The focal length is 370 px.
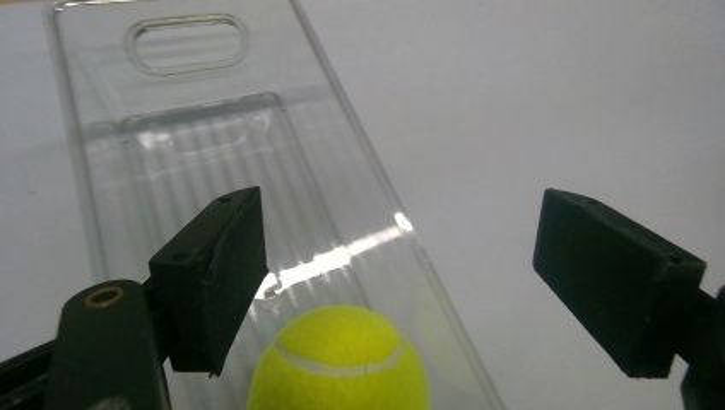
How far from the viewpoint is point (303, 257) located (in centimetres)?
20.5

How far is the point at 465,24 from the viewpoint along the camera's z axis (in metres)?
0.322

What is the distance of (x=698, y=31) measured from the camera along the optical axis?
405mm

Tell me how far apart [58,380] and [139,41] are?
0.840ft

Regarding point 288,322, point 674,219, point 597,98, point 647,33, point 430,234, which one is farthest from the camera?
point 647,33

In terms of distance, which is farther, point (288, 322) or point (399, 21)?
point (399, 21)

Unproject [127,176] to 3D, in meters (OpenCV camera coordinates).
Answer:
(-0.129, -0.016, 0.203)

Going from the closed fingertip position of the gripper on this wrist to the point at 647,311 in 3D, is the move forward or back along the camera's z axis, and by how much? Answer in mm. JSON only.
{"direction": "back", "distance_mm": 44}

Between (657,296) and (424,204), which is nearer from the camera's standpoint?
(657,296)

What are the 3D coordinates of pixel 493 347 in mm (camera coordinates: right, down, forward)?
(72, 79, 204)

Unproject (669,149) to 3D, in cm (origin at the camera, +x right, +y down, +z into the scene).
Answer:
(26.1, -4.8, 31.4)

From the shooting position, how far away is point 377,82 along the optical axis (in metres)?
0.271

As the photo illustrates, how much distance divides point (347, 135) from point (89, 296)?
0.193m

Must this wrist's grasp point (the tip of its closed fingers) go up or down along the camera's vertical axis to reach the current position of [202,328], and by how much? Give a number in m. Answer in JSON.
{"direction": "down", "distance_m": 0.021}

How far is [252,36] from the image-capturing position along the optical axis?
264 millimetres

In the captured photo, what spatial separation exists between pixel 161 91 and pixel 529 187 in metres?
0.251

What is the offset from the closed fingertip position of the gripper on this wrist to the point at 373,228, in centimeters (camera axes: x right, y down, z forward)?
(-0.3, 1.2, 10.9)

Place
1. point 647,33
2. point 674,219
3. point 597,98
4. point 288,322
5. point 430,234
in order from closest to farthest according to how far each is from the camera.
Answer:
point 288,322, point 430,234, point 674,219, point 597,98, point 647,33

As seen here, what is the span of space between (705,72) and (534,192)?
0.284 meters

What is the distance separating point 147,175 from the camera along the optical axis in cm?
20.6

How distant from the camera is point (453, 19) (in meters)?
0.322

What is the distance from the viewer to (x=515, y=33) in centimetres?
33.4

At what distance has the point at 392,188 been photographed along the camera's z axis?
235 mm

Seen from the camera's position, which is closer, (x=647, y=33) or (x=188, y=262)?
(x=188, y=262)

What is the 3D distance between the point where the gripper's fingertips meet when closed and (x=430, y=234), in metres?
0.120

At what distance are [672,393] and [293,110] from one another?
11.37 inches

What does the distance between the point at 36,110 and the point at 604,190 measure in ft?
1.226
